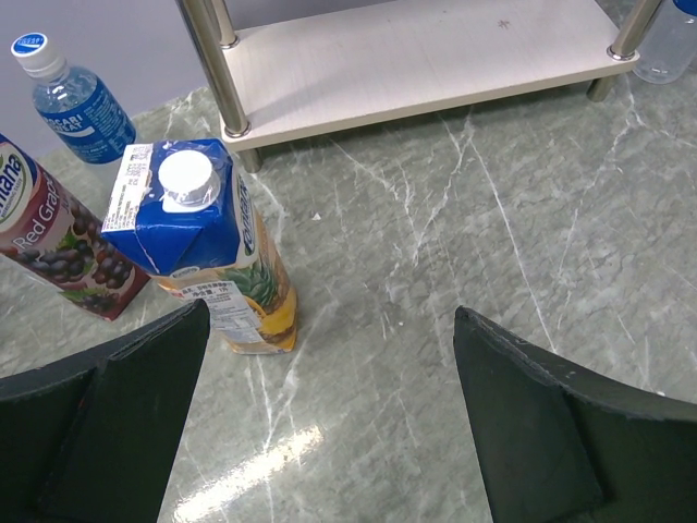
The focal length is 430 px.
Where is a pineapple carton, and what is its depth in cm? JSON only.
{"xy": [182, 217], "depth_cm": 23.1}
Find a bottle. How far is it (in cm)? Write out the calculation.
Position in the image: (73, 100)
Edge pixels: (49, 125), (99, 79)
Apparent span = sqrt((99 - 49)^2 + (125 - 79)^2) = 68 px
Physical span: about 6.2 cm
Distance = focal length * physical span / apparent span = 430 * 6.2 / 68 = 39.2 cm
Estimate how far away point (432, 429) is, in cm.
38.5
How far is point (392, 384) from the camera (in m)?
0.406
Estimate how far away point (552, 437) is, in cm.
7.7
